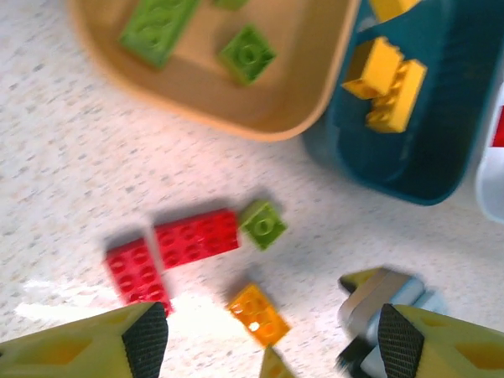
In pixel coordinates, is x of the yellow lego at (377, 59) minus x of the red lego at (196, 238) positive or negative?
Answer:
positive
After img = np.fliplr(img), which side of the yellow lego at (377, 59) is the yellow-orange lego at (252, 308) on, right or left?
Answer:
right
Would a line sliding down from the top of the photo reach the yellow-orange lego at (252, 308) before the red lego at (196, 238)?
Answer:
no
